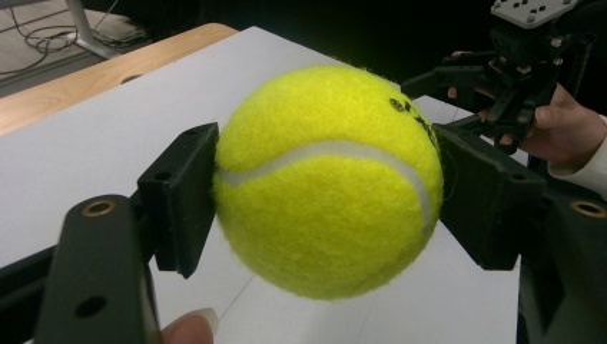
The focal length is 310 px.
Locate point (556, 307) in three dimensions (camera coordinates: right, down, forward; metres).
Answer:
(0.055, 0.029, 0.067)

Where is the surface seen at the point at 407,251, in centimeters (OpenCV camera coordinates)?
(2.9, 2.2, 8.6)

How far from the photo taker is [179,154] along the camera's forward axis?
87 mm

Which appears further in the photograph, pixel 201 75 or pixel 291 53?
pixel 291 53

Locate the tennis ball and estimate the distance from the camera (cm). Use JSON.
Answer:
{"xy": [328, 178], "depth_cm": 7.7}

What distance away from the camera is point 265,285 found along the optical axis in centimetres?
24.6

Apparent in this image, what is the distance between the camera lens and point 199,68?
0.459 m

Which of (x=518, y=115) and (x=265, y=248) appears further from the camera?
(x=518, y=115)

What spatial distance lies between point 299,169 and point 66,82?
1.615 feet

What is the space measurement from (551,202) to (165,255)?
0.097 metres

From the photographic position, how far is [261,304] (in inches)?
9.28

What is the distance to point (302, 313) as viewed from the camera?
0.236 meters

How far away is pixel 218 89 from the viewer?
42.9 cm

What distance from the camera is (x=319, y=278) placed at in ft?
0.281

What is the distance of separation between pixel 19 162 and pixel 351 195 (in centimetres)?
34.7

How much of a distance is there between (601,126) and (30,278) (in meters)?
0.435

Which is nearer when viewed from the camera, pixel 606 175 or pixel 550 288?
pixel 550 288

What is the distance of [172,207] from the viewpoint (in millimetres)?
76
